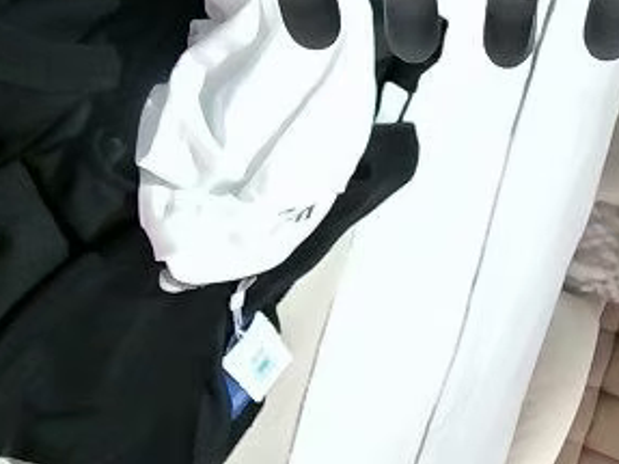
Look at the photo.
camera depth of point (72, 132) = 15.3 in
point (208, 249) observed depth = 16.8 in
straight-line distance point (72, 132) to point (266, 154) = 4.0 in
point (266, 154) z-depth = 16.6 in
